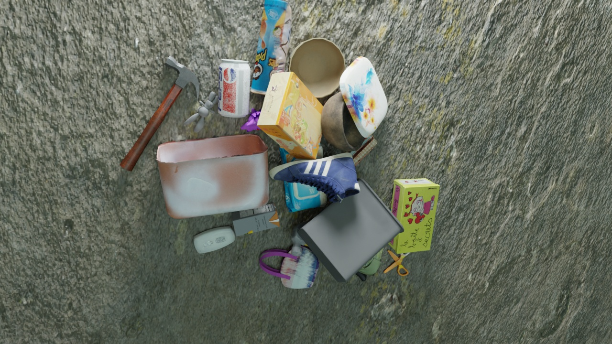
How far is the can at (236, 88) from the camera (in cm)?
109.7
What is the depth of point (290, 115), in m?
1.058
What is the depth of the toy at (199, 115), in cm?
111.8
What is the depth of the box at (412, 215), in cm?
135.1
